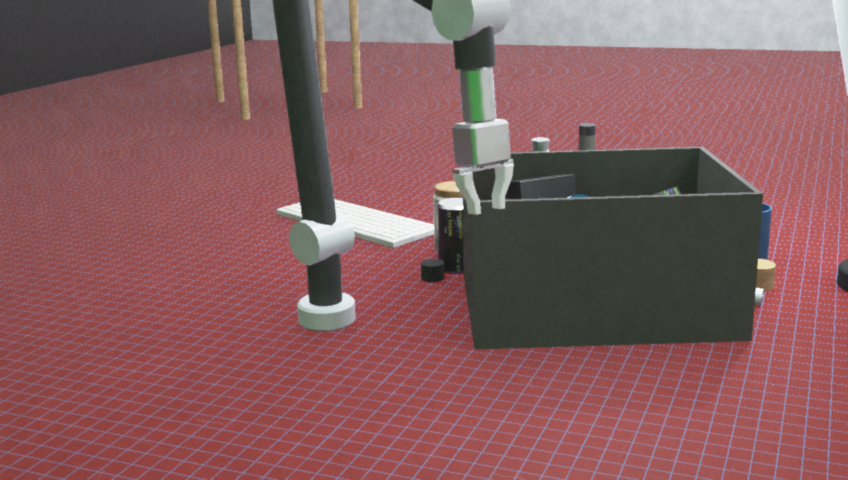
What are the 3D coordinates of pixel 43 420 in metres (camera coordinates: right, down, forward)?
(-0.482, 0.229, 1.280)

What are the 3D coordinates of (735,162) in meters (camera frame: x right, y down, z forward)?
(0.767, -0.191, 2.487)

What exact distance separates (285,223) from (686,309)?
0.937 meters

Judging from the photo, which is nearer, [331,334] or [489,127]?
[489,127]

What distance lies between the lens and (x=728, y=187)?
4.974 ft

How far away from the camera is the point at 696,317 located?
144.2 cm

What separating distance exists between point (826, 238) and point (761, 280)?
1.110ft

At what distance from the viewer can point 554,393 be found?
1.313m

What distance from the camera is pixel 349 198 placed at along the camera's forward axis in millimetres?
2264

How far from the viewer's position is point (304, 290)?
1706 mm

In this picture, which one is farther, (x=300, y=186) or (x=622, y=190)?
(x=622, y=190)

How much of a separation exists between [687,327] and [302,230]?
22.74 inches

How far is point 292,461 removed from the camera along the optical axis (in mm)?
1165

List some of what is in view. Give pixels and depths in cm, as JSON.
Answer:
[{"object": "keyboard", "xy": [373, 224], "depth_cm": 200.7}]

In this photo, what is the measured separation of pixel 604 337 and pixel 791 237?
64.8 cm

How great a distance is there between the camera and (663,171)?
1.677 meters

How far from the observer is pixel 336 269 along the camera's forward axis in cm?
152.9

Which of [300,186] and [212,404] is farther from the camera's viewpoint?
[300,186]
